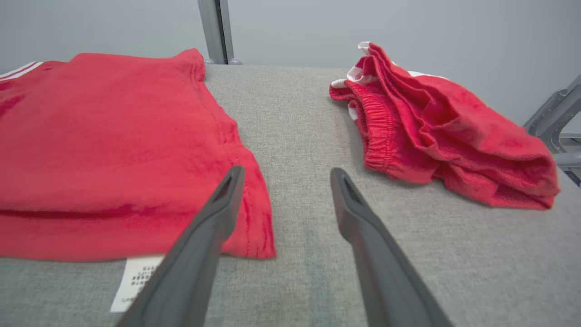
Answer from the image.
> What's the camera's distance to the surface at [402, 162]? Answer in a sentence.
Its depth is about 15.2cm.
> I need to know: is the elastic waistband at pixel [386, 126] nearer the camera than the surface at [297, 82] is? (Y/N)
Y
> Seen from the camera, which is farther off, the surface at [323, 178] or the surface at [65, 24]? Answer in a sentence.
That would be the surface at [65, 24].
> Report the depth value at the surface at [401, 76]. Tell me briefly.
Close to 16.2cm.
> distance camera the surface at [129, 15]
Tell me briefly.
Approximately 48.5cm.
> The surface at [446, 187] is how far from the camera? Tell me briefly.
Close to 16.6cm.
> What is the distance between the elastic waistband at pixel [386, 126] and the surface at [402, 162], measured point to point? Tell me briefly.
~2.7cm
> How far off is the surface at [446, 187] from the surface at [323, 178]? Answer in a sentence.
I get 9.5cm.
